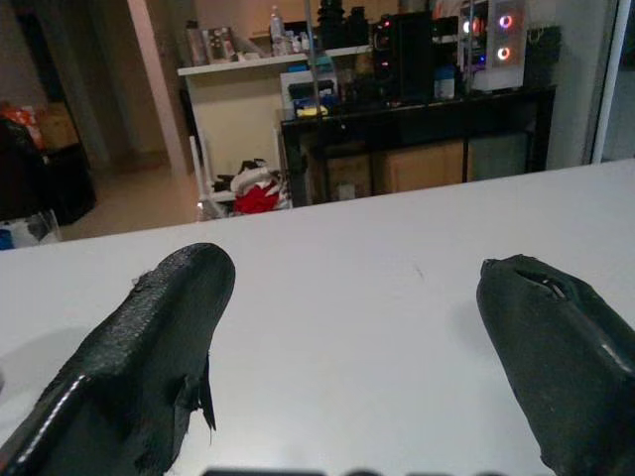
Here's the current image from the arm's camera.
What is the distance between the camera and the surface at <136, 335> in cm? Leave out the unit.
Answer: 6.2
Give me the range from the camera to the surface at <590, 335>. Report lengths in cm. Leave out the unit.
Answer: 6.8
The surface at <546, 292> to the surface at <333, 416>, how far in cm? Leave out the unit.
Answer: 22.0
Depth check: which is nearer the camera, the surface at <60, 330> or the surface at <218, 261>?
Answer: surface at <218, 261>
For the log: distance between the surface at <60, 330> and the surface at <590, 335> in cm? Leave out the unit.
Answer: 43.7
